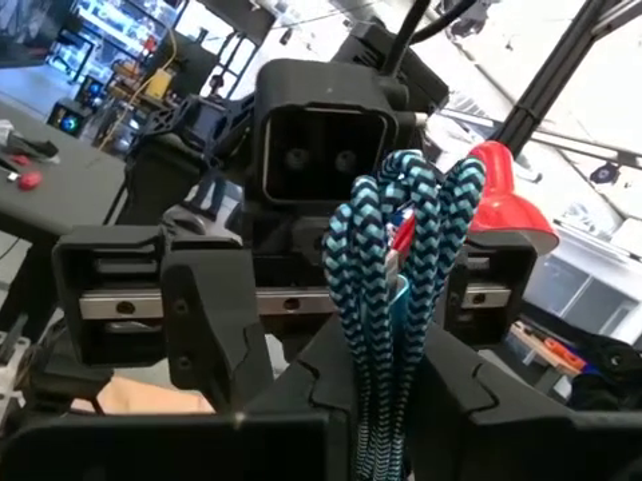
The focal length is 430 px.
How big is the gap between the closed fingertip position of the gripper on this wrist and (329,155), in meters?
0.080

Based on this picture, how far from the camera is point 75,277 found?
156mm

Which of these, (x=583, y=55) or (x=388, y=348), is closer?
(x=388, y=348)

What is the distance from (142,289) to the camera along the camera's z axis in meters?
0.164

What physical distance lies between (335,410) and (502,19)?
13.986 feet

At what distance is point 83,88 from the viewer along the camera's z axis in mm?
3760

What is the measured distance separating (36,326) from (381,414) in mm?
776

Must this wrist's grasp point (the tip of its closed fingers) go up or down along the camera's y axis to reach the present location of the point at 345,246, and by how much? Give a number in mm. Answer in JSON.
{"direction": "up", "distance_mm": 19}

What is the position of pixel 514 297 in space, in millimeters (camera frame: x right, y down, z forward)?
(85, 25, 187)

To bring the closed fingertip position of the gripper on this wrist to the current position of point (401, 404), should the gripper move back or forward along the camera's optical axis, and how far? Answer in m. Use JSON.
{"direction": "back", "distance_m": 0.027}

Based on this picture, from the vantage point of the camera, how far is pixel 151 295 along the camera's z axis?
162 millimetres

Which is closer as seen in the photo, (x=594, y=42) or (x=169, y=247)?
(x=169, y=247)

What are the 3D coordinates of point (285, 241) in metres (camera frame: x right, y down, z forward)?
(-0.014, 0.000, 0.176)

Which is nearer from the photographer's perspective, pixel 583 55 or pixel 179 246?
pixel 179 246

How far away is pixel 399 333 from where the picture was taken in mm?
78

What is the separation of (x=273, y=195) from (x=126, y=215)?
1.313 feet

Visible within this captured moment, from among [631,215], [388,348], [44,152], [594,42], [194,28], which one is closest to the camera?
[388,348]

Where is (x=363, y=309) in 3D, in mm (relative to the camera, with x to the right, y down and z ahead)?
(7, 12, 75)

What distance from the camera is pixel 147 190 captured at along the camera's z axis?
51.0 centimetres

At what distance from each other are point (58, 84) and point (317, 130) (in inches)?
173.43

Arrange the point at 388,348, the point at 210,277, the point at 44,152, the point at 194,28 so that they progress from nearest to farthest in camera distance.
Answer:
the point at 388,348 < the point at 210,277 < the point at 44,152 < the point at 194,28

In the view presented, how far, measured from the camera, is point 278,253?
0.176 m

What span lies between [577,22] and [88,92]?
13.252ft

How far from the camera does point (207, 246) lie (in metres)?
0.162

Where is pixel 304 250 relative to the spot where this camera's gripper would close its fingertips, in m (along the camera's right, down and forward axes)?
(-0.020, -0.016, 0.067)

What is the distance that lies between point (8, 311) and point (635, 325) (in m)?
5.680

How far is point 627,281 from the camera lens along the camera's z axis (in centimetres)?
480.1
